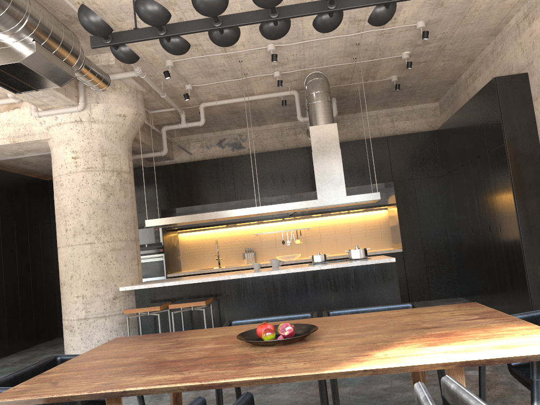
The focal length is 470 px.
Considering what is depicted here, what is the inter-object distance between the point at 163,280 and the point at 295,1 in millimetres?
3971

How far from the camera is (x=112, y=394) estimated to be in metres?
1.88

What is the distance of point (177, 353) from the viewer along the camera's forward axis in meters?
2.45

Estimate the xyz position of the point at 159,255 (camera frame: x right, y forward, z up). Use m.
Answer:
(-2.08, 8.80, -1.00)

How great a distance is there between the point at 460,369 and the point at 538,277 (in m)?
4.32

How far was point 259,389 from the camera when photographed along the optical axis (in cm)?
419

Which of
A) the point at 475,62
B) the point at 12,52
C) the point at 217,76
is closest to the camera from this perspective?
the point at 12,52

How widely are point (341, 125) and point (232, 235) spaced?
3.23 m

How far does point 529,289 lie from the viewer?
218 inches

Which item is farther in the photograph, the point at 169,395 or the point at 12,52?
the point at 169,395

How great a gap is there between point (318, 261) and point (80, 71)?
3718mm

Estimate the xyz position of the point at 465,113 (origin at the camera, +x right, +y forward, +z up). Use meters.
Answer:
(2.89, 6.90, 1.32)

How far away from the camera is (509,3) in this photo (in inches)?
218

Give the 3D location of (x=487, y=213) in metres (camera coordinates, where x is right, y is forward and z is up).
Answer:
(3.04, 6.54, -0.16)

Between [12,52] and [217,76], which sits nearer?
[12,52]

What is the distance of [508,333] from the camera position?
2.08 metres

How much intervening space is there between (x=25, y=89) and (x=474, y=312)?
441 cm

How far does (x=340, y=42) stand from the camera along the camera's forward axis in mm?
6131

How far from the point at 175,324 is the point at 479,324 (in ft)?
15.2

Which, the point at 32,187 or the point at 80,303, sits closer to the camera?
the point at 80,303

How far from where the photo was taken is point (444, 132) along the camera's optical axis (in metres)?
8.02

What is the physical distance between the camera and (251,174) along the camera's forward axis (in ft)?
28.7

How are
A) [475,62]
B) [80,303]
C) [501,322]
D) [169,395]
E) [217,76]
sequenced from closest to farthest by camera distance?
[501,322] < [169,395] < [80,303] < [217,76] < [475,62]
